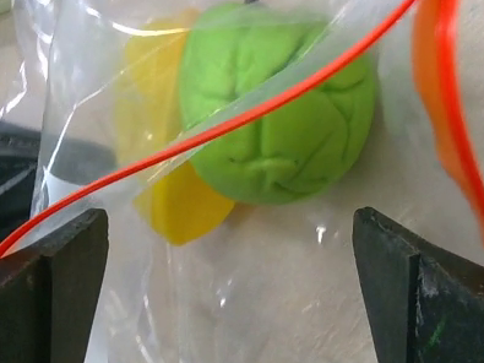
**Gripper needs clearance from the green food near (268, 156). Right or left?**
left

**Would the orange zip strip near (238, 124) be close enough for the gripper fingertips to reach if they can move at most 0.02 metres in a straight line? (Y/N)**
N

